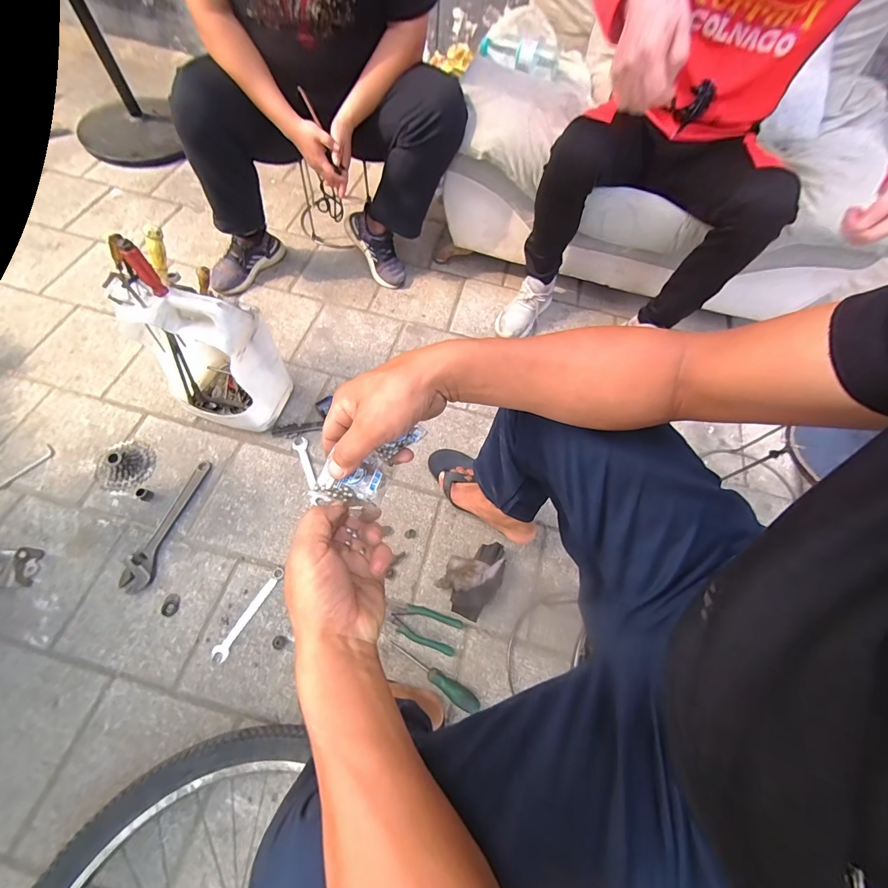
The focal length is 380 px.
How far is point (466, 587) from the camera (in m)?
0.718
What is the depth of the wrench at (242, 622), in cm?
71.2
